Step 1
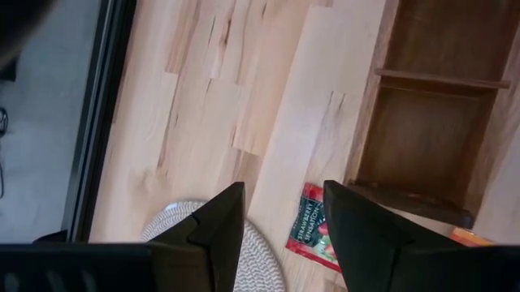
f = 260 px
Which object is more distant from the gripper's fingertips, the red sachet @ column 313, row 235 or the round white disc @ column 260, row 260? the round white disc
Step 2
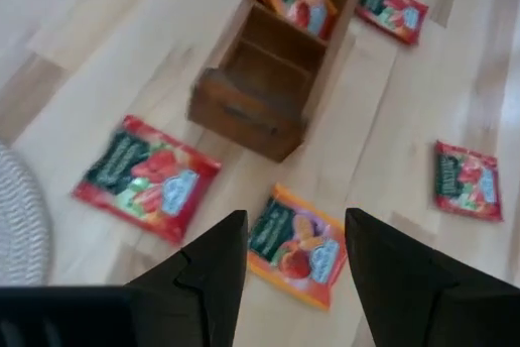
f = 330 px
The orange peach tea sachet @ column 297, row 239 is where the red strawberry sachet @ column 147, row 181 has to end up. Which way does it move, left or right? right
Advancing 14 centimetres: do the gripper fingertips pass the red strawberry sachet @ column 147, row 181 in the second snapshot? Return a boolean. true
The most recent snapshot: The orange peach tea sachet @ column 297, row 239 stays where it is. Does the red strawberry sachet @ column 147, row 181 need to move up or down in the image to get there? down
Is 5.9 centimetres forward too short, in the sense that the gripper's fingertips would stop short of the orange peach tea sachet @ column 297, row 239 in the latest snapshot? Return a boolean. true
